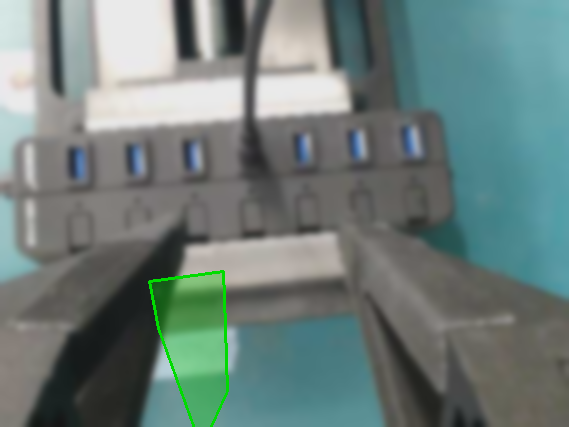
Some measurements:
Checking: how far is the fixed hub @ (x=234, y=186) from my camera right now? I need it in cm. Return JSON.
{"value_cm": 25.1}
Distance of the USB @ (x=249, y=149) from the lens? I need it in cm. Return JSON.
{"value_cm": 23.4}
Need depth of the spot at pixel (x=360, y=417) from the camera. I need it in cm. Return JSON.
{"value_cm": 29.3}
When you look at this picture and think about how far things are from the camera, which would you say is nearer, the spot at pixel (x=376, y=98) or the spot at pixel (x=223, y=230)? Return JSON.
{"value": "spot at pixel (x=223, y=230)"}
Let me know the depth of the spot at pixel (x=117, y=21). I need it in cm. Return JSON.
{"value_cm": 28.9}
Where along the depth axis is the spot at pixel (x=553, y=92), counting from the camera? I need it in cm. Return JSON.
{"value_cm": 32.7}
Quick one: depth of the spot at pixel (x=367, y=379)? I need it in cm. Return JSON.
{"value_cm": 29.6}
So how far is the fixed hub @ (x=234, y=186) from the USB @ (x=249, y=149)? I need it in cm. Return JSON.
{"value_cm": 2.2}
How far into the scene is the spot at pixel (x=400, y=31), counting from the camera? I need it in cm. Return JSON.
{"value_cm": 32.8}
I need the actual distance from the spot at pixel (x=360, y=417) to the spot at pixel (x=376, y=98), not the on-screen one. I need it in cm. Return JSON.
{"value_cm": 14.0}
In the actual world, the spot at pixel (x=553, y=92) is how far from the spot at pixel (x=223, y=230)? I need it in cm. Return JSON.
{"value_cm": 18.2}
